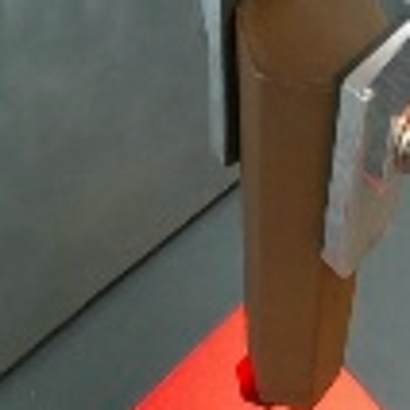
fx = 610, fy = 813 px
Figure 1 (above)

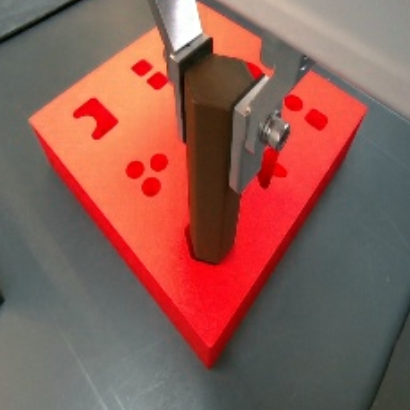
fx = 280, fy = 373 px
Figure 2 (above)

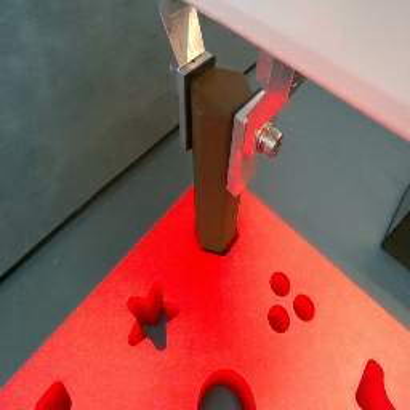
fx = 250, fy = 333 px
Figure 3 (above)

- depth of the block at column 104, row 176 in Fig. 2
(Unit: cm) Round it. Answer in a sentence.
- The camera is 22 cm from the block at column 104, row 176 in Fig. 2.
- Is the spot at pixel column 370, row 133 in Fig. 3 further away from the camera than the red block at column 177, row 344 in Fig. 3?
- yes
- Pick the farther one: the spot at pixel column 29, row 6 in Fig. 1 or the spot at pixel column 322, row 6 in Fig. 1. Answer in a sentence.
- The spot at pixel column 29, row 6 in Fig. 1 lies farther out.
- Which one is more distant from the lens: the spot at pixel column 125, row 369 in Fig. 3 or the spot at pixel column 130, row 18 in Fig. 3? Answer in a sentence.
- The spot at pixel column 130, row 18 in Fig. 3 is further away.
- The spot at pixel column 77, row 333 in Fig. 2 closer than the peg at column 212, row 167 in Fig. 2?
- no
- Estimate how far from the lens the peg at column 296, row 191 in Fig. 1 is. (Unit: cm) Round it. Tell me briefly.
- 14 cm or so.
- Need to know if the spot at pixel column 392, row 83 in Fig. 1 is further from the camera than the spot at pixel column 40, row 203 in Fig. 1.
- no
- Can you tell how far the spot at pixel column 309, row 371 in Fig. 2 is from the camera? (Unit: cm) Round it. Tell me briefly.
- Around 21 cm.
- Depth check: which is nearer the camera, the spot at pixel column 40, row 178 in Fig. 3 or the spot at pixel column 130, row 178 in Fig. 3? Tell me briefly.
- Closer: the spot at pixel column 40, row 178 in Fig. 3
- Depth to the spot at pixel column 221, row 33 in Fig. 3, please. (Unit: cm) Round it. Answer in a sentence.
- The depth is 35 cm.
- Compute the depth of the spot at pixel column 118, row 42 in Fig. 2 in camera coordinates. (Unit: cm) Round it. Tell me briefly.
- Roughly 39 cm.
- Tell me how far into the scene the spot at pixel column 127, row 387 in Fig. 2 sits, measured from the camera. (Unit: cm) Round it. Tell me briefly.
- Roughly 20 cm from the viewpoint.
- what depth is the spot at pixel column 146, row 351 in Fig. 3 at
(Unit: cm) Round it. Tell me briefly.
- Estimated at 16 cm.
